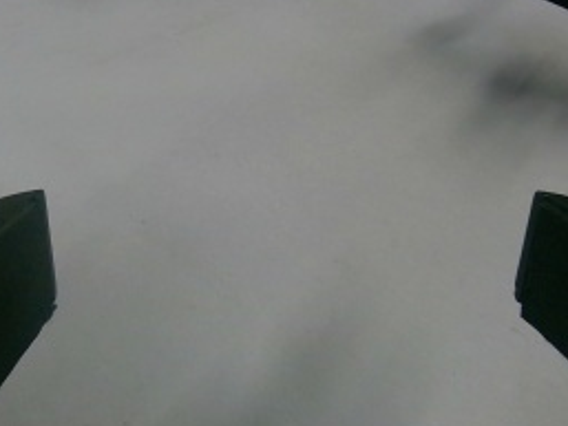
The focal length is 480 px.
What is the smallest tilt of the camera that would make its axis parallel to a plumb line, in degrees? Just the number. 44
